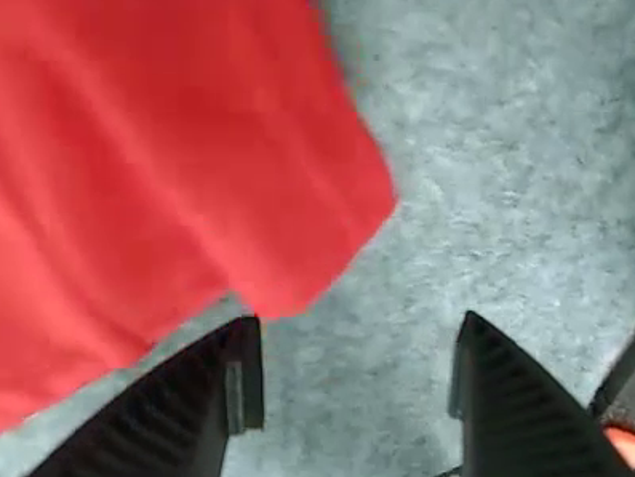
[request] distance from pixel column 11, row 229 to pixel column 215, row 197? [mm] Leave out the unit.
[reply] 48
[request] Which is nearer to us in this shot, pixel column 523, row 74 or pixel column 368, row 383?
[reply] pixel column 523, row 74
[request] closest to cam between pixel column 600, row 301 and pixel column 232, row 148?
[reply] pixel column 232, row 148
[request] what's the real distance pixel column 523, row 74 to pixel column 232, row 148
[mm] Leave out the unit.
[reply] 66
[request] 400 millimeters — is pixel column 271, row 375 closer than that to the camera? True or false?
[reply] true
[request] Depth to pixel column 215, row 197, please. [mm] Leave out the unit.
[reply] 167
[request] Depth of pixel column 11, row 229 from the viewer? [mm] Leave out the unit.
[reply] 166
